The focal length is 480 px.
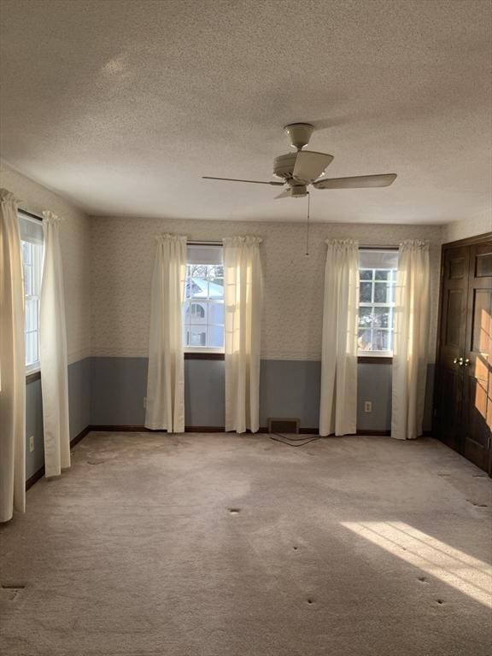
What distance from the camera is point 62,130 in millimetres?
2588

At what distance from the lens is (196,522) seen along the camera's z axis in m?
3.29

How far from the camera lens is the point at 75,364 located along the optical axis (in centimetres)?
496

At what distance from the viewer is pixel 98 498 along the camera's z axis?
11.9ft

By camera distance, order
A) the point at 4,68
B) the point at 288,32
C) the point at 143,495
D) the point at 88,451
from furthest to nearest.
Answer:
the point at 88,451 → the point at 143,495 → the point at 4,68 → the point at 288,32

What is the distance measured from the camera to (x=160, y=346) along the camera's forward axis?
5.34 m

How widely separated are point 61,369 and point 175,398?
157 centimetres

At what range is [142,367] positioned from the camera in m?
5.52

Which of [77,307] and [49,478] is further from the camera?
[77,307]

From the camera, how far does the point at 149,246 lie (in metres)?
5.43

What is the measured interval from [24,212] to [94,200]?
0.91 metres

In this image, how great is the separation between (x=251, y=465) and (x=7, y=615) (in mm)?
2476

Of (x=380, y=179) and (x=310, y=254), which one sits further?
(x=310, y=254)

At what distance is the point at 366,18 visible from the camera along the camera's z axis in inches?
59.3

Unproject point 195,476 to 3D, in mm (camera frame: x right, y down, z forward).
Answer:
(-442, 1288, 4160)

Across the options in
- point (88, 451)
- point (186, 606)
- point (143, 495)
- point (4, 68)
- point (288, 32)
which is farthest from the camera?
point (88, 451)

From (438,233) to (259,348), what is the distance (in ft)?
8.04

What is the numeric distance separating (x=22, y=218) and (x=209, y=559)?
2800 mm

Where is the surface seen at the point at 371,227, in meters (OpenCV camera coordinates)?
(1.45, -1.15, 5.50)

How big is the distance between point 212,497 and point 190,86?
289 centimetres

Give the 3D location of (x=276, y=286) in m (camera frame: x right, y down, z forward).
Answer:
(0.35, -0.48, 5.52)

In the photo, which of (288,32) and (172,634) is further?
(172,634)

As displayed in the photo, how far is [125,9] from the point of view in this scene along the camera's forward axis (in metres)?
1.49
